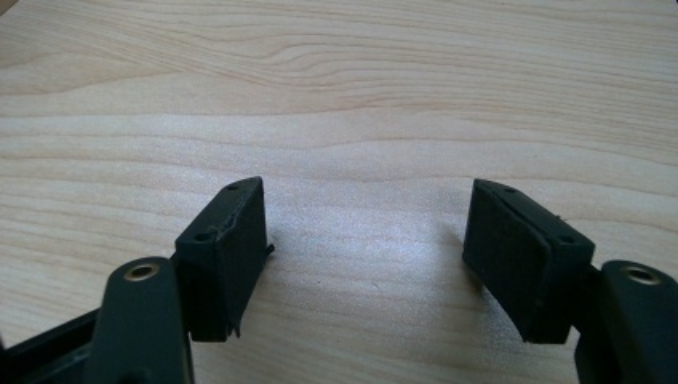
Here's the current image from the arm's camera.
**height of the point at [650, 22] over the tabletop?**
Approximately 0.0 cm.

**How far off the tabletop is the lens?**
Approximately 10.2 cm.

